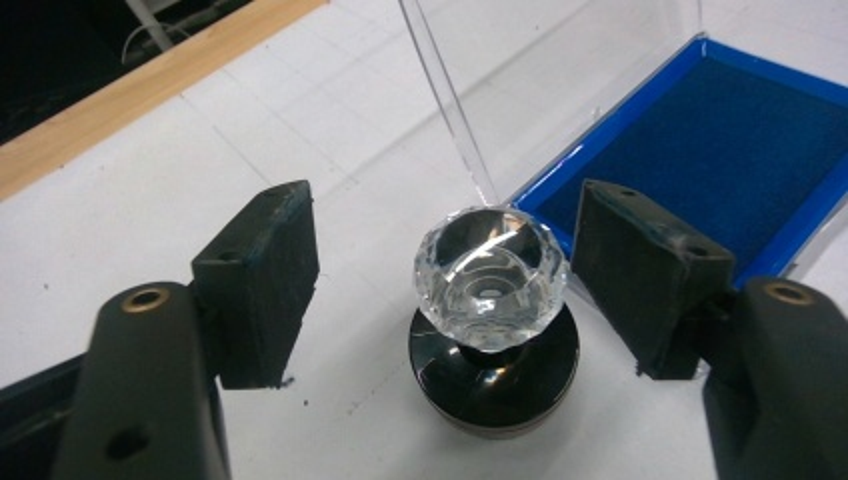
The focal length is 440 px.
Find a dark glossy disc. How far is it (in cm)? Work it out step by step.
Position in the image: (497, 393)
Opposite edges: (417, 375), (575, 370)
Span in pixels = √((575 − 417)² + (375 − 370)²) = 158 px
True span ≈ 4.6 cm
Distance from the camera = focal length × true span ÷ span in pixels = 440 × 4.6 ÷ 158 = 12.8 cm
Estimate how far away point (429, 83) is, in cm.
24.0
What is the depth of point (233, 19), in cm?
35.0
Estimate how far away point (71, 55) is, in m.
1.253
